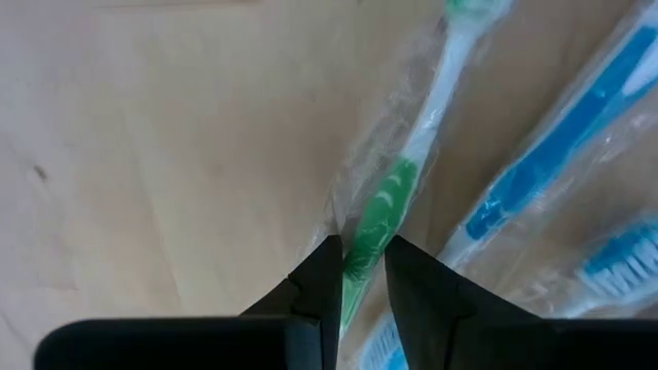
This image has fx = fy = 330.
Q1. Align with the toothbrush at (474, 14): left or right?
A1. Right, no doubt.

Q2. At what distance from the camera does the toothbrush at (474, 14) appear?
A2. Estimated at 7.2 cm.

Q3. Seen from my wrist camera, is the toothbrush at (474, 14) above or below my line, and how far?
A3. Roughly 6.6 cm up.

